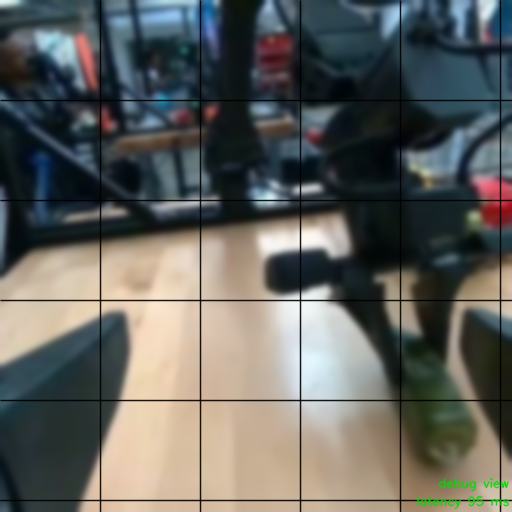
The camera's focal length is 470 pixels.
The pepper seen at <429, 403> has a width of 0.042 metres.
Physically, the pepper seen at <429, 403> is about 0.091 metres in length.
